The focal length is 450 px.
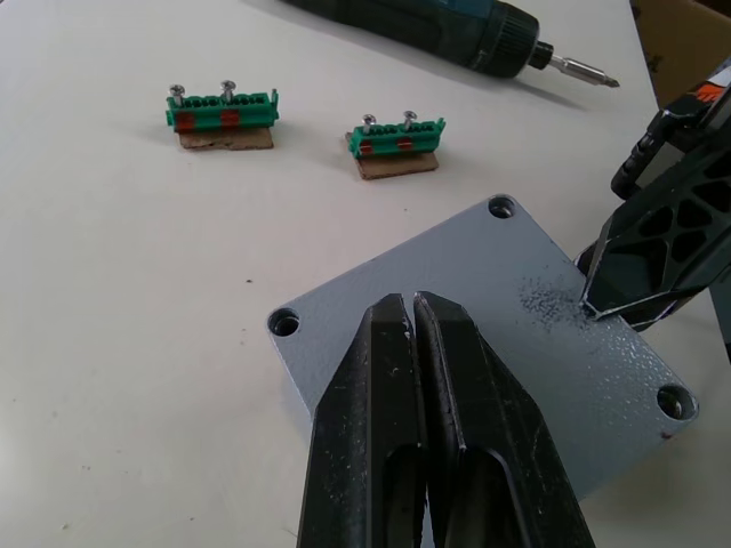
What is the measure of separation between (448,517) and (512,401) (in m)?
0.018

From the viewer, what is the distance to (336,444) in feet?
0.197

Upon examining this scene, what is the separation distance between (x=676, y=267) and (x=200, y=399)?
14.8 cm

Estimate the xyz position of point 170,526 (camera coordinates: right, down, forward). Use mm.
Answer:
(-57, 74, 129)

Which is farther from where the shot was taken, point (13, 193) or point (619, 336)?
point (13, 193)

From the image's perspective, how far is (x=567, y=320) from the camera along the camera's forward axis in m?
0.116

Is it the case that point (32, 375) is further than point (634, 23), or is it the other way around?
point (634, 23)

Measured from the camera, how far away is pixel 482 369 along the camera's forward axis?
0.225 feet

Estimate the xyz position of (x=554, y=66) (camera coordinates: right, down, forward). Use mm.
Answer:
(117, -129, 279)

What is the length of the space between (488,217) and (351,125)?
0.125 m

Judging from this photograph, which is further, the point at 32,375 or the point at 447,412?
the point at 32,375

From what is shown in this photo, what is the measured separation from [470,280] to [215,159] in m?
0.134

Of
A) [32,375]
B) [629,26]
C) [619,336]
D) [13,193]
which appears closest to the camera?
[619,336]

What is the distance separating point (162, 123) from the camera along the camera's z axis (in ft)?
0.660

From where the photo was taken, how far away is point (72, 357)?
0.475 ft

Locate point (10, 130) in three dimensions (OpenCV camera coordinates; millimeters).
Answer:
(-144, -58, 180)

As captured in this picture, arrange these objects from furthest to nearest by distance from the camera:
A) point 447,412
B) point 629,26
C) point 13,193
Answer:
point 629,26
point 13,193
point 447,412

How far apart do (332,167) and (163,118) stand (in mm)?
80

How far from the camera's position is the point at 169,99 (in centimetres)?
18.7

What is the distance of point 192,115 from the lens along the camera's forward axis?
191 millimetres

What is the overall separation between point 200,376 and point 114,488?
4.0cm

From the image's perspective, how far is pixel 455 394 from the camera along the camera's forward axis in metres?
0.064

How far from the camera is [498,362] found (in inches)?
2.83
